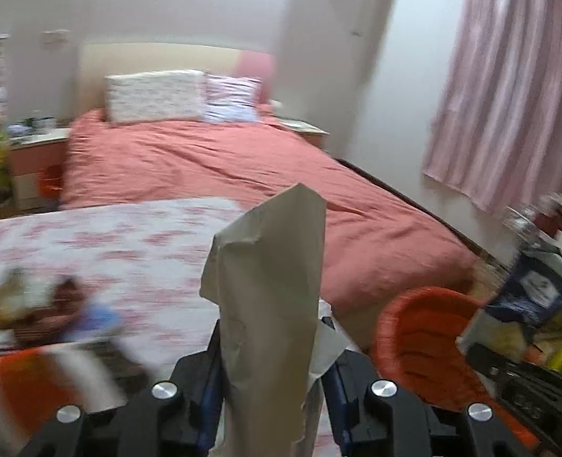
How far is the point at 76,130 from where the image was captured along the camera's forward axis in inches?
61.37

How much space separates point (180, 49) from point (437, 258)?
205.4 cm

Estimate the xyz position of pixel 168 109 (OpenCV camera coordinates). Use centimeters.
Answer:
(-72.3, -78.1, 192.4)

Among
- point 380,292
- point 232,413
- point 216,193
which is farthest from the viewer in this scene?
point 216,193

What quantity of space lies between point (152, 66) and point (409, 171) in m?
2.262

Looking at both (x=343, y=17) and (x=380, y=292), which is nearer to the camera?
(x=380, y=292)

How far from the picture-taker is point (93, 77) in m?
1.710

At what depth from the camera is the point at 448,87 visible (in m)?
2.199

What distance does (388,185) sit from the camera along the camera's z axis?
2.959 metres

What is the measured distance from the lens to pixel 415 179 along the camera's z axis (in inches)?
106.85

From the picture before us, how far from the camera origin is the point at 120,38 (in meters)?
1.739

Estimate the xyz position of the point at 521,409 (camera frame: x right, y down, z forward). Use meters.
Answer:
(0.136, 0.098, 0.124)

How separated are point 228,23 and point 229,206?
217.6 centimetres

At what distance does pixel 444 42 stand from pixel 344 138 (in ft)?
4.744

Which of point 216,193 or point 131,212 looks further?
point 216,193

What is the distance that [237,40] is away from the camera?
219.2 centimetres

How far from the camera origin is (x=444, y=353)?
1.543 feet

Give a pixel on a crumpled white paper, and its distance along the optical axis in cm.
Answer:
(271, 345), 8.6 cm
